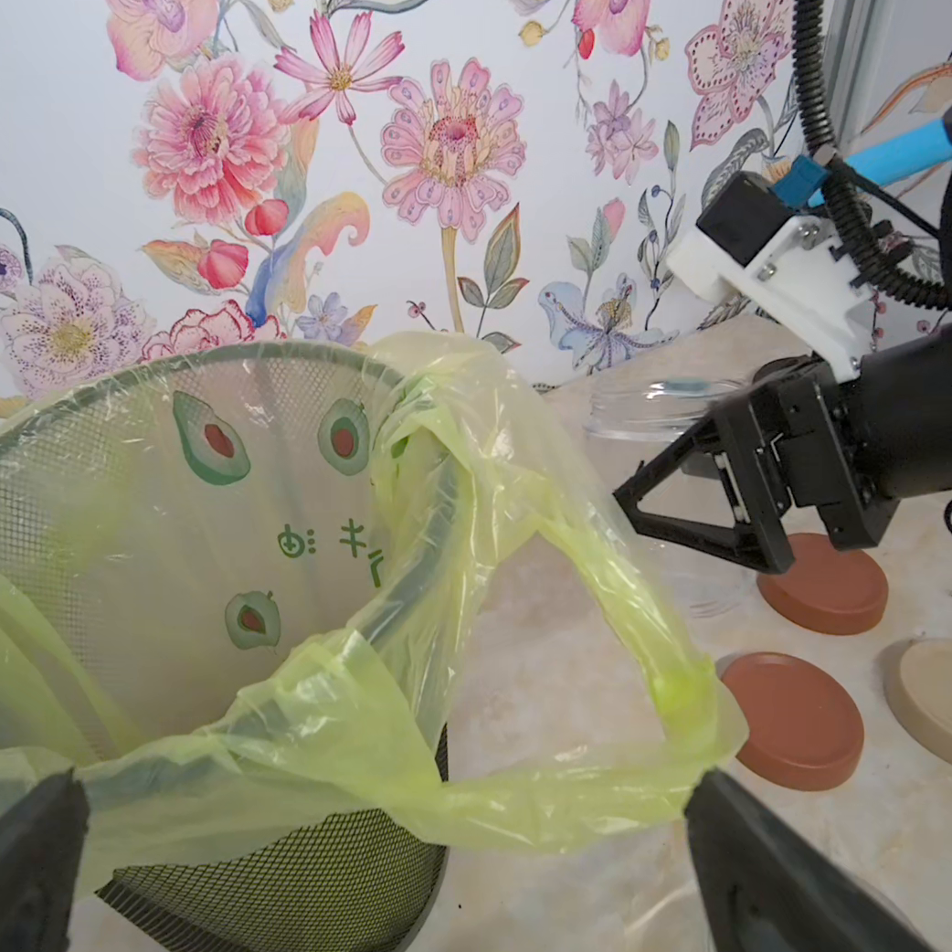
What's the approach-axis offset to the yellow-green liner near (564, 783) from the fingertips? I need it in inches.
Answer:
2.6 in
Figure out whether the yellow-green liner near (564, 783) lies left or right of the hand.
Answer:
right
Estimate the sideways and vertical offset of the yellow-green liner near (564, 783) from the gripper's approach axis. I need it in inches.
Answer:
2.1 in to the right, 3.2 in down
